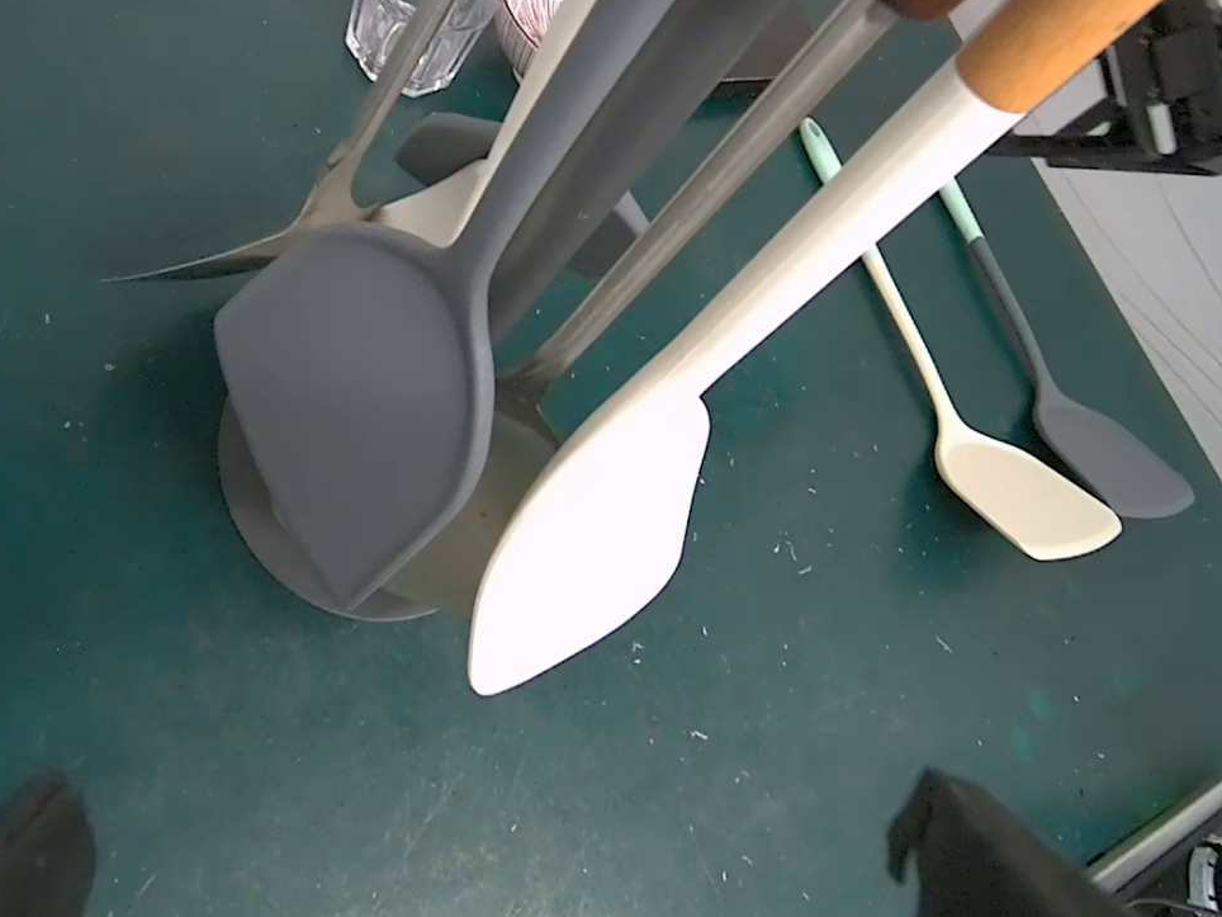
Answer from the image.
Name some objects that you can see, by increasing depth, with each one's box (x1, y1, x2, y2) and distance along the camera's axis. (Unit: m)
white spatula: [800, 119, 1121, 561]; 0.485 m
gray spatula: [941, 180, 1194, 520]; 0.552 m

